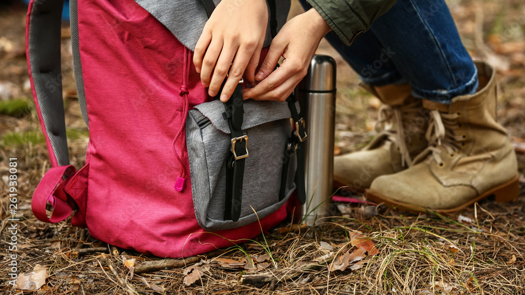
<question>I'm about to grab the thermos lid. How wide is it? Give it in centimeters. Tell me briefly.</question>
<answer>Close to 6.2 cm.</answer>
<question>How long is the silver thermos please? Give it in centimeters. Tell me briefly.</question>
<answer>Roughly 26.9 cm at its longest.</answer>
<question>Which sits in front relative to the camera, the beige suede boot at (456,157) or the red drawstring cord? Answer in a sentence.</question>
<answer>That's the red drawstring cord.</answer>
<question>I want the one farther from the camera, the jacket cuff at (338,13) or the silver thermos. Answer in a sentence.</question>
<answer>My answer is the silver thermos.</answer>
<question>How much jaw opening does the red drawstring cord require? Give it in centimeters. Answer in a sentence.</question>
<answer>I'd put it at 0.3 cm.</answer>
